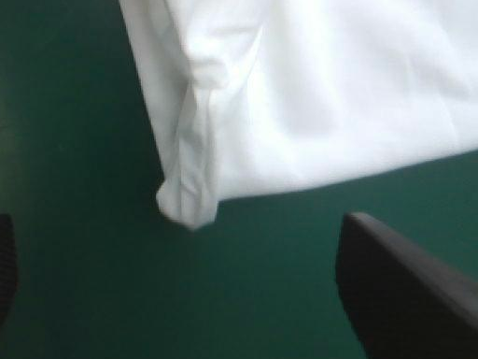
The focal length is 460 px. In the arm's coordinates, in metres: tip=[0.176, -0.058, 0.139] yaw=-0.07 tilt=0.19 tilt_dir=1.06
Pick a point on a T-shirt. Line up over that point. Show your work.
T-shirt: at (189, 205)
Going straight down, the gripper lands at: (167, 181)
Gap right in the picture ≈ 0.008 m
Gap up in the picture ≈ -0.008 m
Picture right, in the arm's axes = (cos(yaw), sin(yaw)) = (cos(-0.07), sin(-0.07)) = (0.998, -0.070)
Picture up, in the arm's axes = (-sin(yaw), cos(yaw)) = (0.070, 0.998)
Move = gap right * picture right + gap up * picture up = 0.008 * (0.998, -0.070) + (-0.008) * (0.070, 0.998) = (0.007, -0.009) m
New position = tip + move = (0.176, -0.058) + (0.007, -0.009) = (0.183, -0.067) m
Distance to move = sqrt(0.007^2 + (-0.009)^2) = 0.011 m
Lined up before the move (within 0.02 m)? 0.011 < 0.02, so yes
